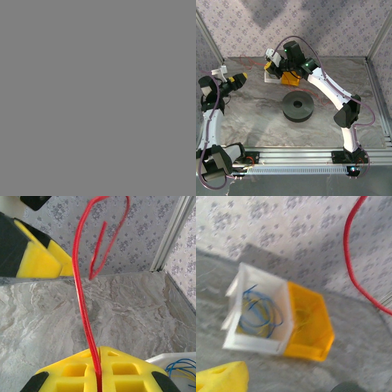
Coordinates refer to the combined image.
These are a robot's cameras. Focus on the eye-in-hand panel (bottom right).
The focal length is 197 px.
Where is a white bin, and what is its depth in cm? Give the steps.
Location: (284, 304)
Opposite edges: (229, 305), (291, 313)
Apparent span = sqrt((291 - 229)^2 + (313 - 305)^2) = 63 px
Physical span ≈ 13.8 cm
Distance from the camera = focal length * physical span / apparent span = 197 * 13.8 / 63 = 43.2 cm
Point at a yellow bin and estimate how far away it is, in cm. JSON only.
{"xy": [308, 341], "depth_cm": 52.6}
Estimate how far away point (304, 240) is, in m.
0.571
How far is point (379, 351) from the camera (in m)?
0.753
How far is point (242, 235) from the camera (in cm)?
49.4
